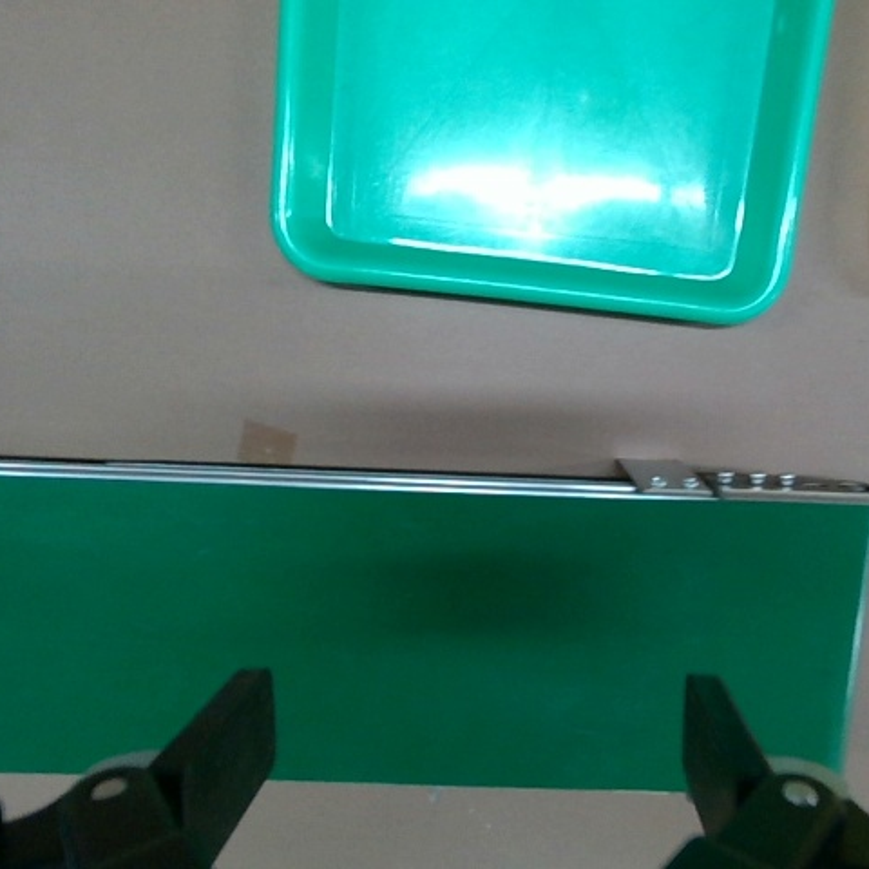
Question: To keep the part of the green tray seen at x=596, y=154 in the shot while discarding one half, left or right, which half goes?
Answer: left

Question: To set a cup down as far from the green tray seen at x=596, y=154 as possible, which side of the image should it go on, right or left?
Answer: left

